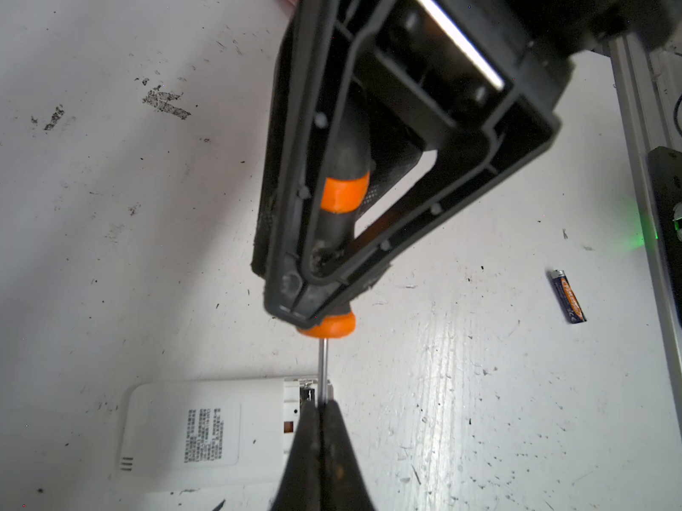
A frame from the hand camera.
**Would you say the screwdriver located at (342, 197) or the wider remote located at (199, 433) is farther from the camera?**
wider remote

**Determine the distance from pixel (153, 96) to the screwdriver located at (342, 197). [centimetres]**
27.7

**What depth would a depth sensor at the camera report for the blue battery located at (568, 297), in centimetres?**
26.4

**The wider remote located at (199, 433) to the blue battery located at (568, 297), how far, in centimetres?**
30.2

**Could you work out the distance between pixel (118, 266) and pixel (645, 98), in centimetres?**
60.9

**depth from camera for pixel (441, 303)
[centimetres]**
24.4

